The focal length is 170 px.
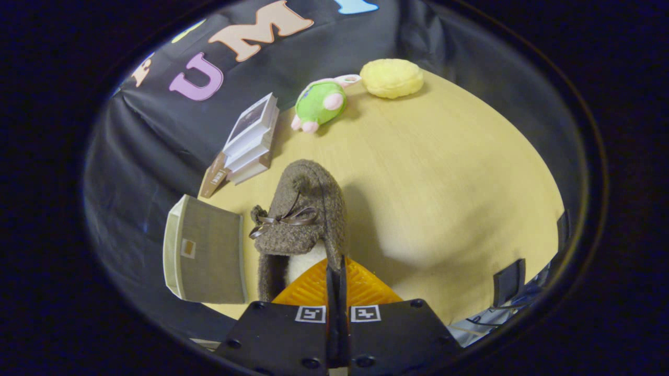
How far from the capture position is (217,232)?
12.01 inches

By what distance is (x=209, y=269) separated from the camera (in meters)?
0.240

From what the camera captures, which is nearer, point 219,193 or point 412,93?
point 412,93

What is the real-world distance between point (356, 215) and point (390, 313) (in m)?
0.213

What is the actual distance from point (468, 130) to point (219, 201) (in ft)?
2.398

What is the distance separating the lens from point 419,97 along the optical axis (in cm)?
32.2

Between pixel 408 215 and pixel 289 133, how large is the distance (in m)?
0.427

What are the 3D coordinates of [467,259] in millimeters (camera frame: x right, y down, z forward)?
(176, 101, 168)

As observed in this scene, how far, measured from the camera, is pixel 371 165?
0.306 meters

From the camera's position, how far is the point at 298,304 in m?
0.079

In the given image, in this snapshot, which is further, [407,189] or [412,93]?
[412,93]

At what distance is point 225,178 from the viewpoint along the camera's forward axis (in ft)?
1.743

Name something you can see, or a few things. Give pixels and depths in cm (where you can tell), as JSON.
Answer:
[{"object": "brown knit shoe", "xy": [306, 219]}, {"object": "table", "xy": [444, 172], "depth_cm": 23.6}]

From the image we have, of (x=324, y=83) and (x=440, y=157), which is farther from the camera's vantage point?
(x=324, y=83)

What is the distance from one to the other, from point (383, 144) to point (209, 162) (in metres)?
1.071

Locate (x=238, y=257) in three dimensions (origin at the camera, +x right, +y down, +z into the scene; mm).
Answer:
(-237, 171, 330)

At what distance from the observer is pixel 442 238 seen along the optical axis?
0.652 feet

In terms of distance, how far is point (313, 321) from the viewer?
56 mm
